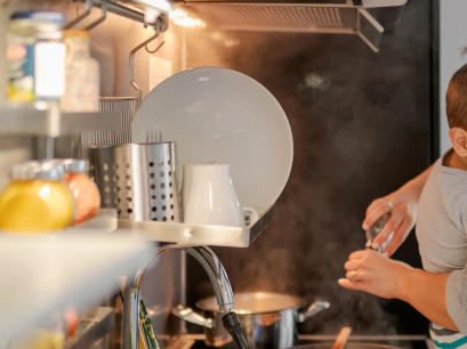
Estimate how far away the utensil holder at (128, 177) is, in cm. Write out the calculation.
Edges: (94, 181), (178, 181)
Physical size ≈ 13.3 cm
Apparent size = 178 - 94 = 84 px
Focal length ≈ 950 px
Depth = focal length × physical size / apparent size = 950 × 13.3 / 84 = 150.4 cm
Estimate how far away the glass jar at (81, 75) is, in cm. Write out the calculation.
Edges: (84, 30), (80, 112)
Physical size ≈ 10.6 cm
Apparent size = √((84 - 80)² + (112 - 30)²) = 82 px
Depth = focal length × physical size / apparent size = 950 × 10.6 / 82 = 122.8 cm
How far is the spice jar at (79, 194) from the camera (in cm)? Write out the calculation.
Edges: (72, 158), (87, 220)
Physical size ≈ 8.0 cm
Apparent size = √((87 - 72)² + (220 - 158)²) = 64 px
Depth = focal length × physical size / apparent size = 950 × 8.0 / 64 = 118.8 cm
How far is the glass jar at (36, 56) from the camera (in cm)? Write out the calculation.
Edges: (37, 10), (37, 101)
Physical size ≈ 9.9 cm
Apparent size = 101 - 10 = 91 px
Depth = focal length × physical size / apparent size = 950 × 9.9 / 91 = 103.4 cm
